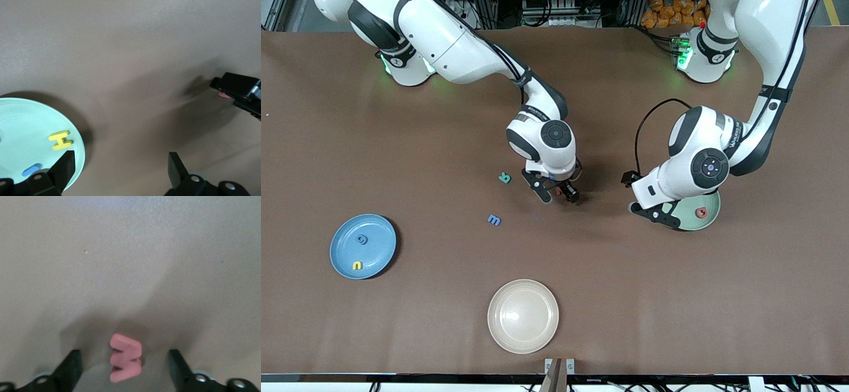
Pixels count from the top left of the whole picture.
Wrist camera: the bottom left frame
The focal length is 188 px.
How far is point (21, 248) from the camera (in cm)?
13.7
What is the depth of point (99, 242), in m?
0.14
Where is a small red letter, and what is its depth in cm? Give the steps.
Position in the image: (125, 358)
Edge pixels: (125, 336), (125, 378)
Span in the image = 378 - 336 = 42 px
Physical span ≈ 3.2 cm
Distance from the camera = focal length * physical span / span in the image = 188 * 3.2 / 42 = 14.3 cm
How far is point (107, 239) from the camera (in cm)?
13.5
